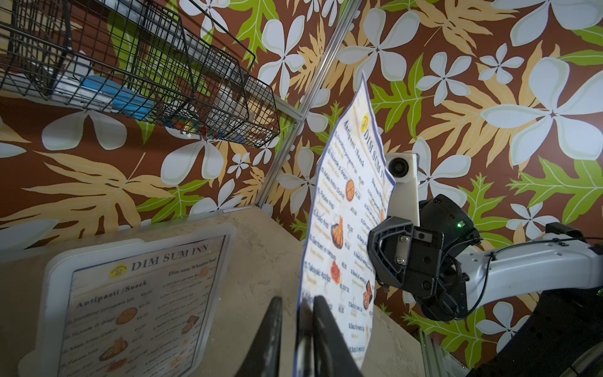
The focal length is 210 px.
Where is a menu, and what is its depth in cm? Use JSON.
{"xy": [137, 308], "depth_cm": 20.1}
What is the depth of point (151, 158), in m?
0.45
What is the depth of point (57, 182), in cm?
34.5
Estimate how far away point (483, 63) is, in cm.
60.5
